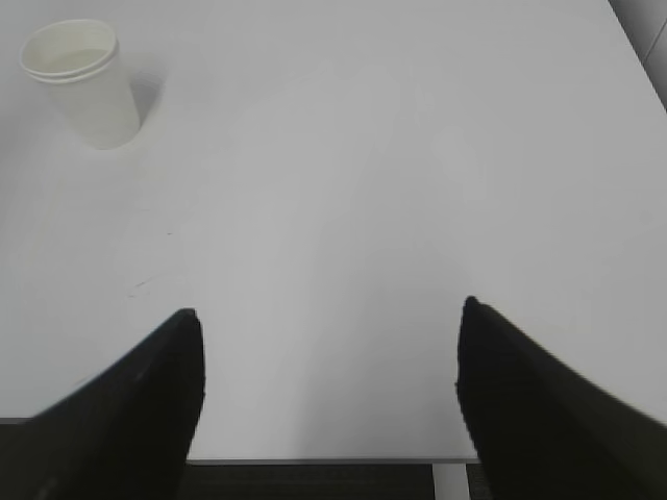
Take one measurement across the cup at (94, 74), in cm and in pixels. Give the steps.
Real size ≈ 6.1 cm
Opposite edges: (56, 107), (118, 56)
Size in the image = √((118 − 56)² + (107 − 56)²) = 80 px
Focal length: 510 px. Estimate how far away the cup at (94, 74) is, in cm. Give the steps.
Distance from the camera = focal length × real size / size in the image = 510 × 6.1 / 80 = 38.9 cm
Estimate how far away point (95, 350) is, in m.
0.346
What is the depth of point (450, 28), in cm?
53.5
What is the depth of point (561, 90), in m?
0.479
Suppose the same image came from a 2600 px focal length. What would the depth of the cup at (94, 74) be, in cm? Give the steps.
Distance from the camera = focal length × real size / size in the image = 2600 × 6.1 / 80 = 198.2 cm
